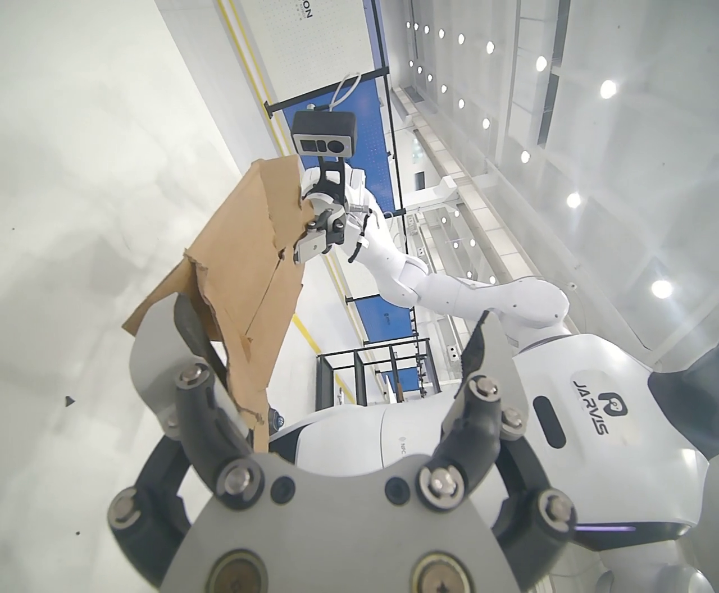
* **distance camera to the spot at pixel (511,181) (centimeters):** 485.7
* **more distant of the spot at pixel (467,22) / the spot at pixel (342,191):** spot at pixel (467,22)
* **farther from lens, the spot at pixel (477,72) or the spot at pixel (255,535):** spot at pixel (477,72)
* **the spot at pixel (176,408) observed depth (centimeters):** 7.2
